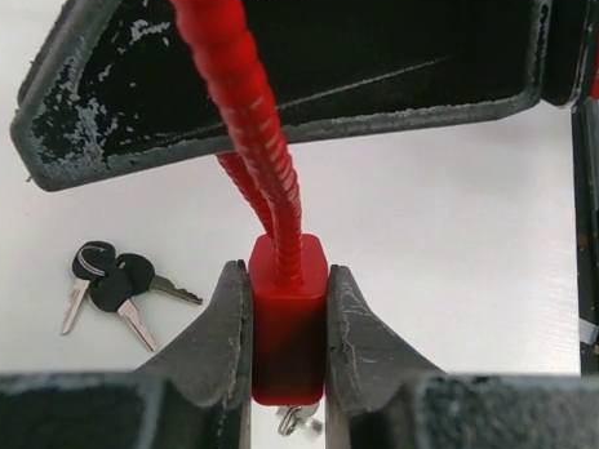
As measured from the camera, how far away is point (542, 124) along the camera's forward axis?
367 millimetres

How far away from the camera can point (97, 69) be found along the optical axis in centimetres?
7.7

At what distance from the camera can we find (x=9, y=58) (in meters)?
0.427

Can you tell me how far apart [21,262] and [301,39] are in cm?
28.4

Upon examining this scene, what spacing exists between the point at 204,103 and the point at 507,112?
0.155 feet

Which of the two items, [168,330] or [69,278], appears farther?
[69,278]

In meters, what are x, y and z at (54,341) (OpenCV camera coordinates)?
(-0.124, 0.059, 0.283)

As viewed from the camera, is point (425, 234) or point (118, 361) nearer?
point (118, 361)

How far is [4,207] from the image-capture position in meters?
0.337

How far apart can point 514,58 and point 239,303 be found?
67 millimetres

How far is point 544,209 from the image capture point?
0.324m

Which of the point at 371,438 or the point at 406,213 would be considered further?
the point at 406,213

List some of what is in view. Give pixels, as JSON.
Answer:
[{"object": "red ribbed cable", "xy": [225, 40]}]

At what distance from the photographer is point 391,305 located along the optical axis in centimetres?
29.0

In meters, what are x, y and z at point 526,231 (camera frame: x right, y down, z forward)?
(0.129, 0.004, 0.315)

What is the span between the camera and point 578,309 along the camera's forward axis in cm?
29.0

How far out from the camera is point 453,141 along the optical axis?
36.0 centimetres

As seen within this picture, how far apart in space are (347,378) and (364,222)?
0.820 ft
